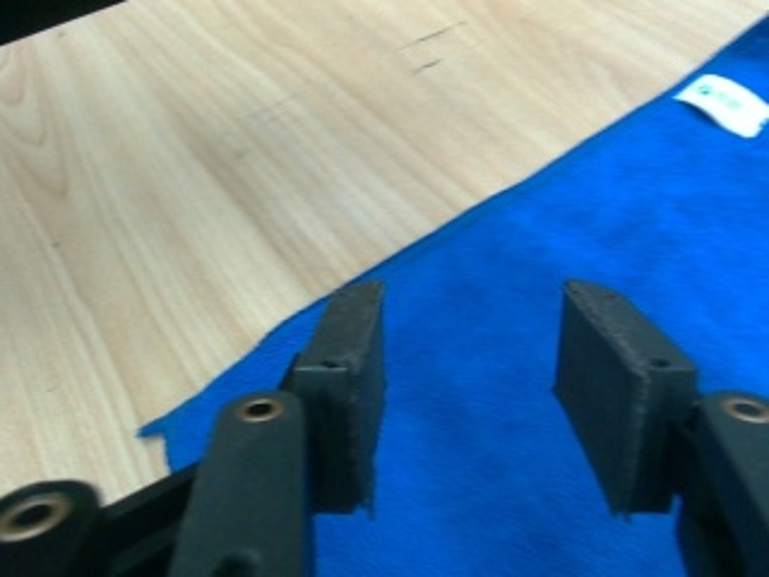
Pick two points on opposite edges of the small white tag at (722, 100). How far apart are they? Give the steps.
Real size ≈ 3.5 cm
Edges: (693, 83), (763, 125)
Size in pixels = √((763 - 693)² + (125 - 83)²) = 82 px
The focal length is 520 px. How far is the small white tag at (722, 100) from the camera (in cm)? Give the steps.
Depth = focal length · real size / size in pixels = 520 · 3.5 / 82 = 22.2 cm
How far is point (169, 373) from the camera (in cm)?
17.2
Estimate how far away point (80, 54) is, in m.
0.278
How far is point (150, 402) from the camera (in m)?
0.167
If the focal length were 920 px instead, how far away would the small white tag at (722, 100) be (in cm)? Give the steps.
Depth = focal length · real size / size in pixels = 920 · 3.5 / 82 = 39.3 cm
